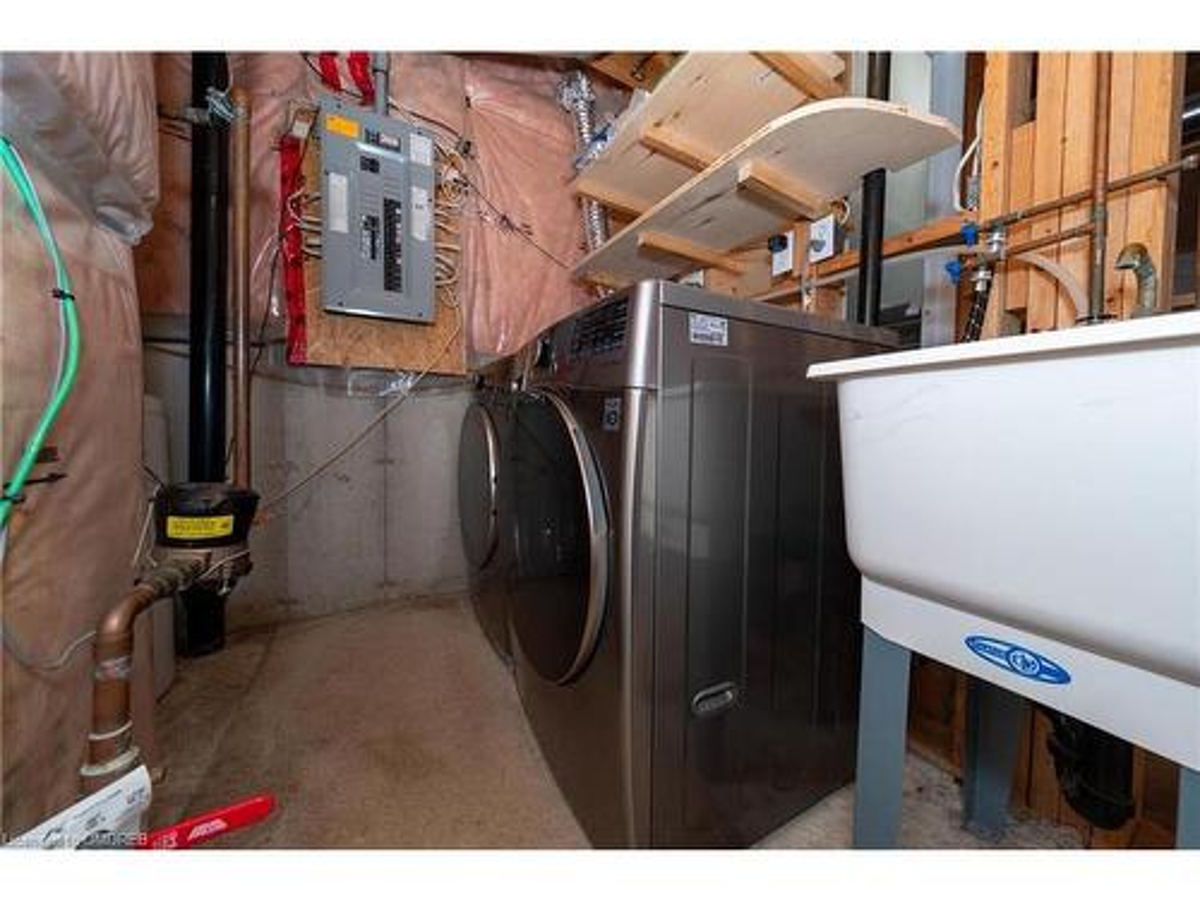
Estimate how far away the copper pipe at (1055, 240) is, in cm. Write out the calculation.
Opposite edges: (1005, 253), (1092, 228)
Actual size ≈ 18.5 cm
Size in pixels = √((1092 - 1005)² + (253 - 228)²) = 91 px
Focal length ≈ 490 px
Distance = focal length × actual size / size in pixels = 490 × 18.5 / 91 = 99.6 cm
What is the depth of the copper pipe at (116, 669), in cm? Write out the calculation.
Opposite edges: (163, 561), (85, 794)
Actual size ≈ 33.4 cm
Size in pixels = √((163 - 85)² + (794 - 561)²) = 246 px
Distance = focal length × actual size / size in pixels = 490 × 33.4 / 246 = 66.5 cm
